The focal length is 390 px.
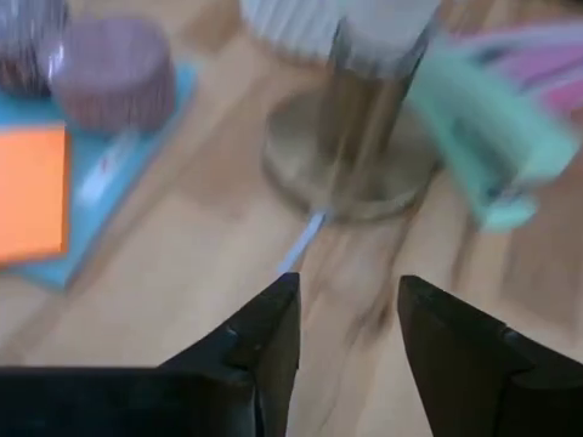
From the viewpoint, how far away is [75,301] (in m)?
0.17

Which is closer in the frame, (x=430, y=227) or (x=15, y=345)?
(x=15, y=345)

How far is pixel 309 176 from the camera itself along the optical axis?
0.21 meters

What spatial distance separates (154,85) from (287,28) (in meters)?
0.11

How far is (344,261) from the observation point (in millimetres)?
196

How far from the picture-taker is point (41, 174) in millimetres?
190

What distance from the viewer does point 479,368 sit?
6.1cm

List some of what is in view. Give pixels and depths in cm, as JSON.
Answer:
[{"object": "brass socket", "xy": [352, 109], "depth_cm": 18.6}]

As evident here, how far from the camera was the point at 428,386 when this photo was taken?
0.08m

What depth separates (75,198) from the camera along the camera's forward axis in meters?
0.19

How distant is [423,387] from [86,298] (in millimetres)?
147

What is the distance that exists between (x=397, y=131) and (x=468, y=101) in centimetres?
4.6

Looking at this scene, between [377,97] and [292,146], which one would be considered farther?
[292,146]

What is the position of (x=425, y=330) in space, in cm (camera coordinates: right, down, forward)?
(2.8, 2.4, 8.2)

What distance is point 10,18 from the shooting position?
0.20 metres

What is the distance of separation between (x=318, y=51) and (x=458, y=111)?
0.10 meters

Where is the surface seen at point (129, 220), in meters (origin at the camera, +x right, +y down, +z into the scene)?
(-0.079, 0.001, 0.195)

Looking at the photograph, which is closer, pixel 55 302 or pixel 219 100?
pixel 55 302
